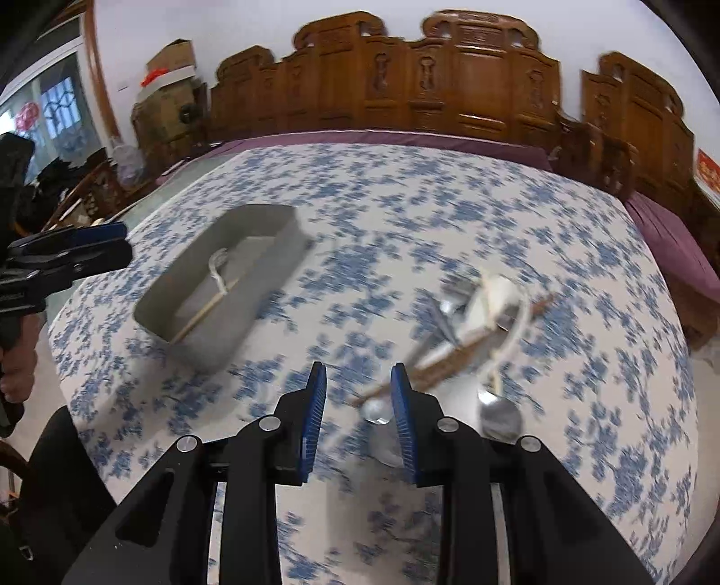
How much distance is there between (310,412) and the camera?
88mm

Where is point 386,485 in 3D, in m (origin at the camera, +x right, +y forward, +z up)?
(0.019, 0.159, -0.123)

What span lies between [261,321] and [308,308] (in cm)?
5.1

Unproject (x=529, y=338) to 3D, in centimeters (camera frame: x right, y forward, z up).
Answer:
(15.7, 21.8, -3.2)

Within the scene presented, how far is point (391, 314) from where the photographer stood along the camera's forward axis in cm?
25.7

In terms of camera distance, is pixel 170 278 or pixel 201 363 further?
pixel 170 278

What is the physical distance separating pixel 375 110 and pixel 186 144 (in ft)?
4.302

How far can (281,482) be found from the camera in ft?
0.216

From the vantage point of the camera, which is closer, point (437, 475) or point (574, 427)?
point (437, 475)

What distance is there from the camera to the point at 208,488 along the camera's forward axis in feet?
0.197

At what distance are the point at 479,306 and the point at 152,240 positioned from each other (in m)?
0.589

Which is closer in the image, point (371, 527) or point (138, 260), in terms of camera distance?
point (371, 527)

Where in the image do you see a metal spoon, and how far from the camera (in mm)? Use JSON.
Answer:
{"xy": [500, 414], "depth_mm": 163}

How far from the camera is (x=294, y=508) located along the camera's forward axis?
5.95 inches

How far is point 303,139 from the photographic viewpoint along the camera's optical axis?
1131 millimetres

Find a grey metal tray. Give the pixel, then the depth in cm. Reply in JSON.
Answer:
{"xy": [270, 266], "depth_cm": 27.5}

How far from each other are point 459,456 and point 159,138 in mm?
2188

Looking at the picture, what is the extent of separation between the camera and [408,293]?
0.272m

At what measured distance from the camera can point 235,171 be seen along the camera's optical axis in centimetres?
61.9
